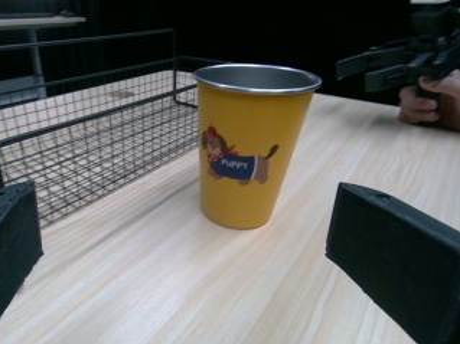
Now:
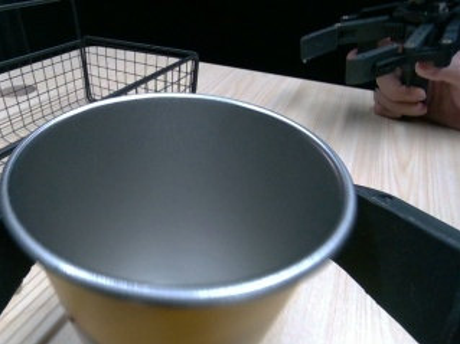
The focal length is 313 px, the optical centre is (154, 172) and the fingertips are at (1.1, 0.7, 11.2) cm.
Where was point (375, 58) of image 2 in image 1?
[386, 73]
